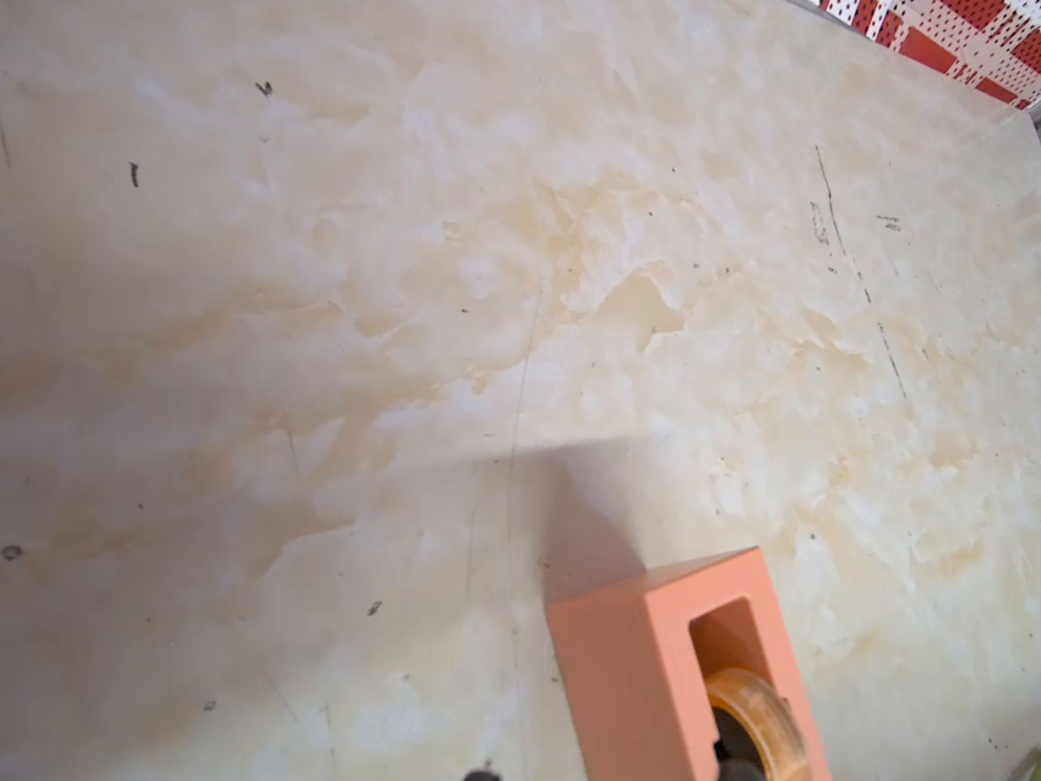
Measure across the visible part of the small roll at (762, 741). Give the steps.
Physical size ≈ 1.9 cm
Opposite edges: (727, 758), (798, 724)
Apparent size = √((798 − 727)² + (758 − 724)²) = 79 px
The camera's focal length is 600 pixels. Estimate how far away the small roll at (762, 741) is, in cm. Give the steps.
Depth = focal length × physical size ÷ apparent size = 600 × 1.9 ÷ 79 = 14.4 cm
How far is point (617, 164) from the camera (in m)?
0.257
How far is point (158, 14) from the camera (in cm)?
17.4
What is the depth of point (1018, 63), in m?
0.523
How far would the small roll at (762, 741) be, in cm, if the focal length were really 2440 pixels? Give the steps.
Depth = focal length × physical size ÷ apparent size = 2440 × 1.9 ÷ 79 = 58.7 cm
